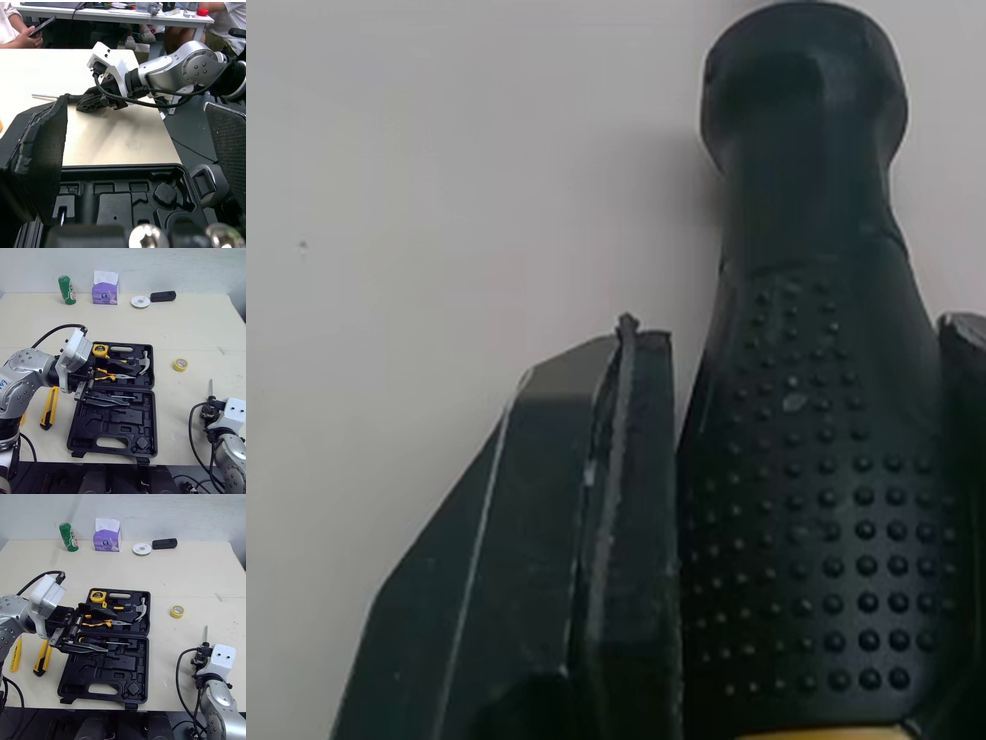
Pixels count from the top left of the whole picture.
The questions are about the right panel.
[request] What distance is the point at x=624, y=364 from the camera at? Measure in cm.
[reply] It's about 8cm away.
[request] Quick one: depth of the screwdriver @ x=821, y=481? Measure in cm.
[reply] Maybe 7cm.
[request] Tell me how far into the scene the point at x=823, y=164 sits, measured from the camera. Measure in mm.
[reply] It's about 92mm away.
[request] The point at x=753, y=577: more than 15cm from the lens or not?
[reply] Nope.
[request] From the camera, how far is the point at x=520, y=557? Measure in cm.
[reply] Estimated at 6cm.
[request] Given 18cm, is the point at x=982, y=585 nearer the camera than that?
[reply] Yep.
